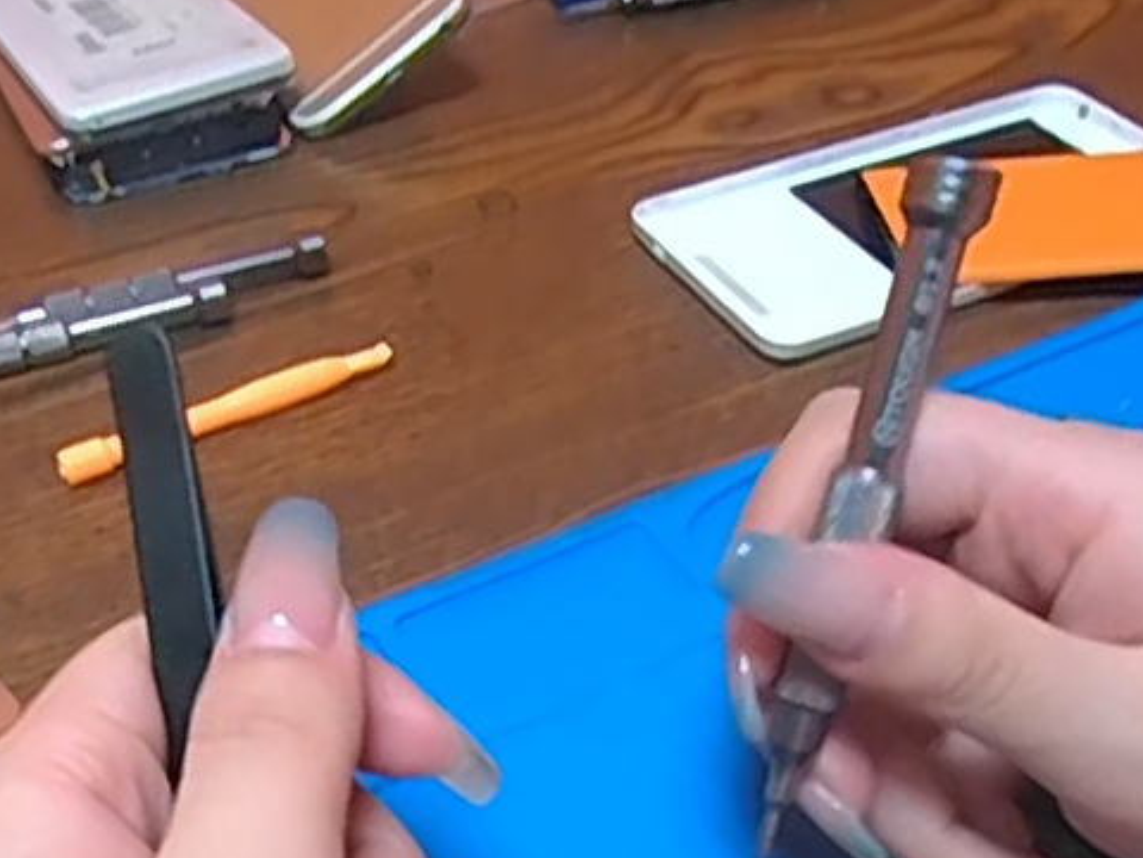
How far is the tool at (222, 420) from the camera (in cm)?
33.9
